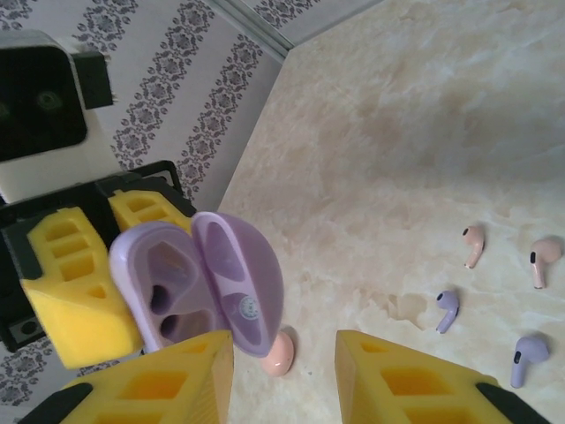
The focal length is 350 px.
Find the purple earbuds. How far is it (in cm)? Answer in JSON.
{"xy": [447, 311], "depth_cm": 27.2}
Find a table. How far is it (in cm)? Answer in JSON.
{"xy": [397, 132], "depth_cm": 39.7}
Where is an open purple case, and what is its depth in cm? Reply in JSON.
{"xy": [191, 283], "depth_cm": 10.3}
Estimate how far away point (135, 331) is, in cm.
10.2
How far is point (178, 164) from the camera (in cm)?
76.1
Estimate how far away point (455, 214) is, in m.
0.301
